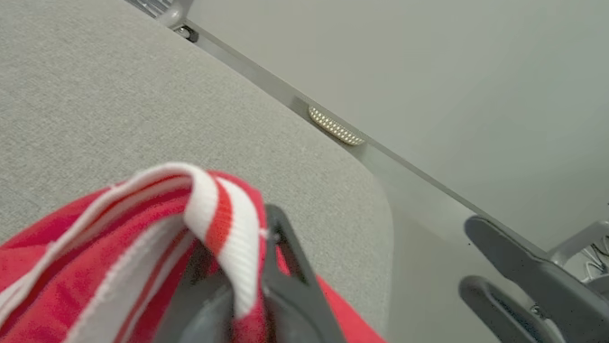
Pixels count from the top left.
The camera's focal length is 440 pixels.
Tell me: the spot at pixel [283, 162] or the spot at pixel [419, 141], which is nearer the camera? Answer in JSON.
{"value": "spot at pixel [283, 162]"}
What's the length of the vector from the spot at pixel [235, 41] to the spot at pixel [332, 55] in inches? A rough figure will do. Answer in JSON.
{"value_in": 10}
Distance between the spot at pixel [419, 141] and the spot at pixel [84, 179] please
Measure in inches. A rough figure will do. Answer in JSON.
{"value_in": 37}
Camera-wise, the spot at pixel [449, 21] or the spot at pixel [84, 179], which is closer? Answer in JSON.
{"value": "spot at pixel [84, 179]"}
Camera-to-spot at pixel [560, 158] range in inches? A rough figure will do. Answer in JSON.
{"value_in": 40}
